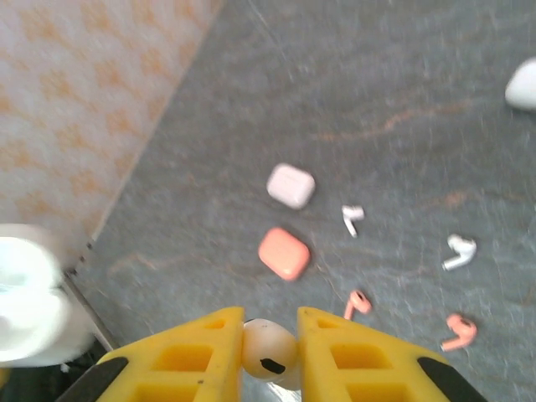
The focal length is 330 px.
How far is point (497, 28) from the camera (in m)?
0.340
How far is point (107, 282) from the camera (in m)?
0.557
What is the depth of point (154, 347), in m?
0.067
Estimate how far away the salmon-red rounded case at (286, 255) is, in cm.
39.5
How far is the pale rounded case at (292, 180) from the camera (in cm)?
39.9
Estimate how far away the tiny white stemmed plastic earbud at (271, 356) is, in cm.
8.4
